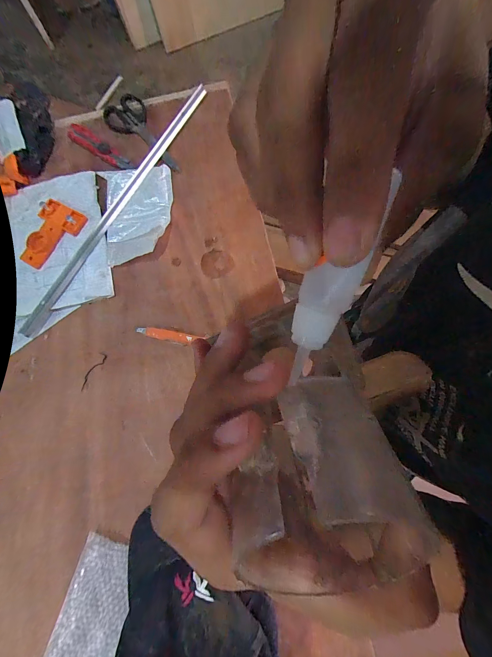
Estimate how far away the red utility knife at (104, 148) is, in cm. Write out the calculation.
Opposite edges: (69, 127), (132, 169)
True size across the view ≈ 13.9 cm
Apparent size = √((132 - 69)² + (169 - 127)²) = 76 px
Focal length ≈ 260 px
Distance from the camera = focal length · true size / apparent size = 260 · 13.9 / 76 = 47.6 cm
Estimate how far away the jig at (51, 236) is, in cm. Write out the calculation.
Opposite edges: (68, 206), (35, 269)
True size across the view ≈ 11.8 cm
Apparent size = √((68 - 35)² + (269 - 206)²) = 71 px
Distance from the camera = focal length · true size / apparent size = 260 · 11.8 / 71 = 43.2 cm
